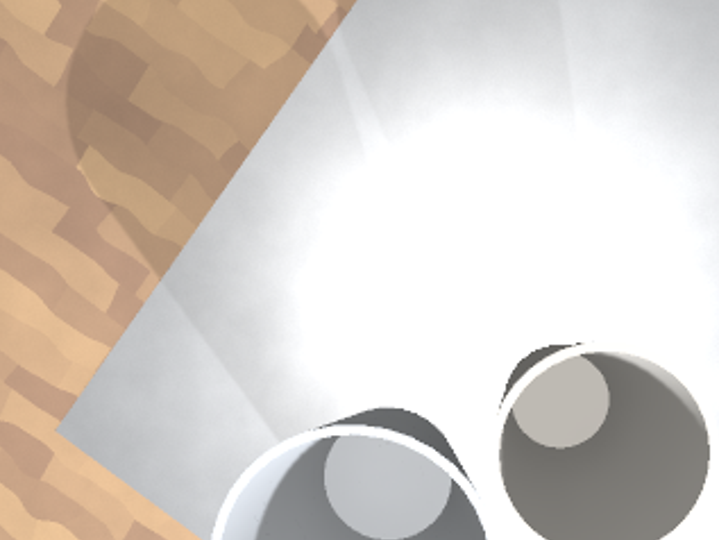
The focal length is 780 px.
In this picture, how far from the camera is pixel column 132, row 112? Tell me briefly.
It's about 361 mm away.
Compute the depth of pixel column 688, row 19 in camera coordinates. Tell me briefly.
Around 330 mm.
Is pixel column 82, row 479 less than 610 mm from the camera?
Yep
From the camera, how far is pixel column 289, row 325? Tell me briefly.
Maybe 351 mm.
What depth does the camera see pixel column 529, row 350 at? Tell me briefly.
Pixel column 529, row 350 sits about 337 mm away.
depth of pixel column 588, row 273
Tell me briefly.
I'd say 334 mm.
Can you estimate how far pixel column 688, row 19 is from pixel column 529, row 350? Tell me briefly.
Close to 152 mm.
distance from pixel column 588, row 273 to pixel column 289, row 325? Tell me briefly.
It's about 133 mm.
